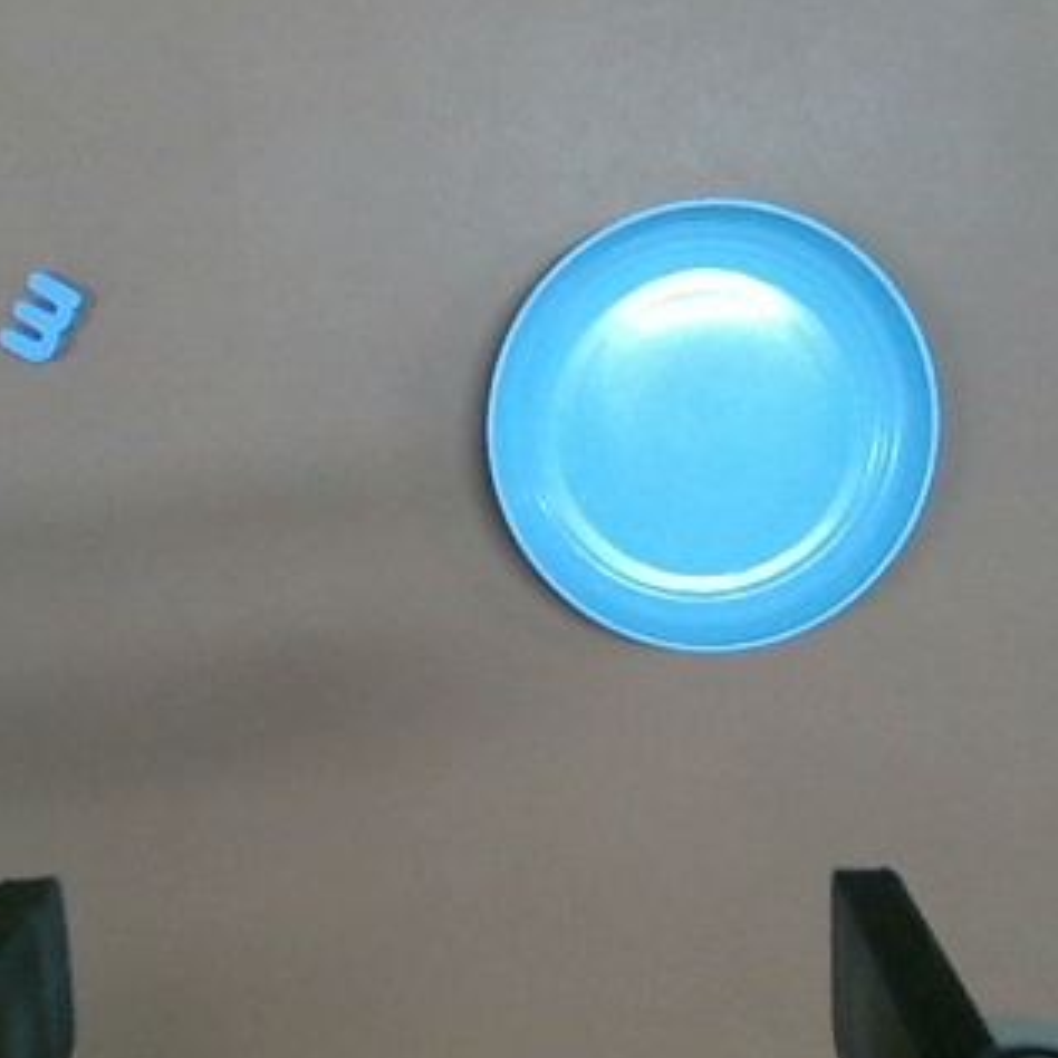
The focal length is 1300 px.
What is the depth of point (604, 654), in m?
0.595
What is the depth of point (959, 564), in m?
0.599
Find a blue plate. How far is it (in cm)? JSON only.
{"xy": [714, 406], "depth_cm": 58.3}
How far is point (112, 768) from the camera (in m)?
0.588
